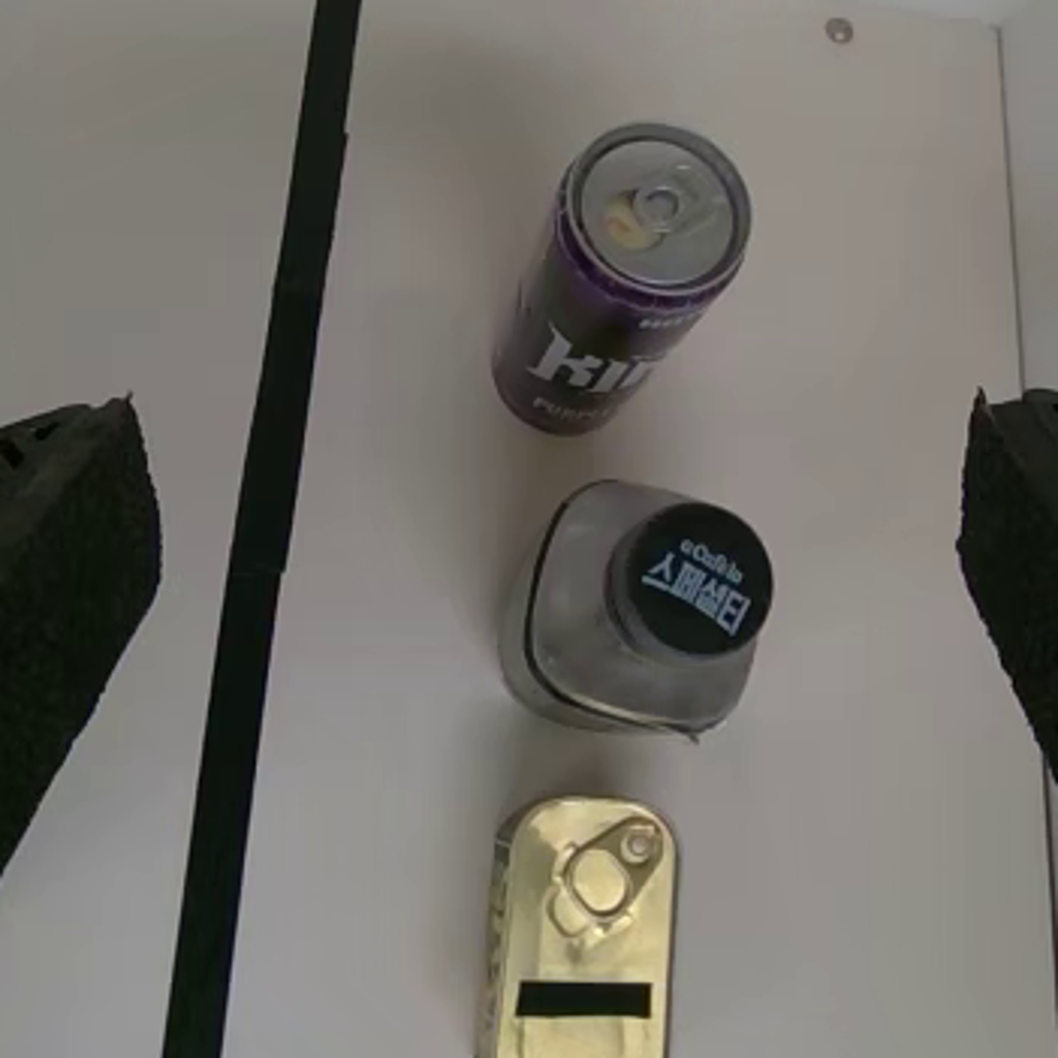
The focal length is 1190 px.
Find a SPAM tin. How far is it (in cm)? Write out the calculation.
Location: (580, 944)
Endpoints: (488, 934), (671, 944)
Size in the image = sqrt((671 - 488)^2 + (944 - 934)^2) = 183 px
Actual size ≈ 5.9 cm
Distance = focal length * actual size / size in the image = 1190 * 5.9 / 183 = 38.4 cm
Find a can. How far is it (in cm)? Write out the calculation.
Location: (619, 281)
Endpoints: (542, 252), (705, 315)
Size in the image = sqrt((705 - 542)^2 + (315 - 252)^2) = 175 px
Actual size ≈ 5.1 cm
Distance = focal length * actual size / size in the image = 1190 * 5.1 / 175 = 34.7 cm
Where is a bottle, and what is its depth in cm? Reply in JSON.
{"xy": [637, 613], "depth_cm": 28.7}
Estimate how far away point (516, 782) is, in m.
0.42
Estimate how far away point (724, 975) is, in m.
0.42
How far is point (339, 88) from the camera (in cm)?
49.1
